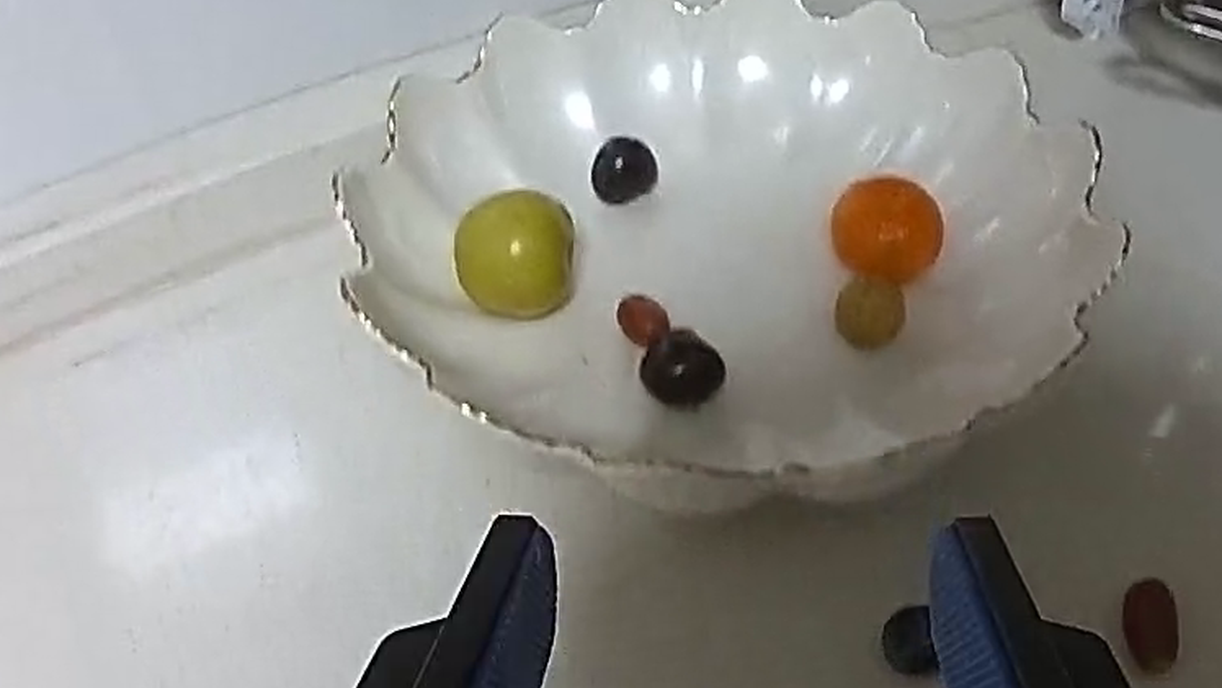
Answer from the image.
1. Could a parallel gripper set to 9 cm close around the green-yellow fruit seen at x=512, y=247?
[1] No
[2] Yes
2
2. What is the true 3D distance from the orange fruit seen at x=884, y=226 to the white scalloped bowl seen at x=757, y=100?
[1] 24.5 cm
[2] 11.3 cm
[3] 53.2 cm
2
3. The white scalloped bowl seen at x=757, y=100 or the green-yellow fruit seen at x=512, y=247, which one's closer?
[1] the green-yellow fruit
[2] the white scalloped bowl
1
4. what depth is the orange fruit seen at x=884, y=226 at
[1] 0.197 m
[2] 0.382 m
2
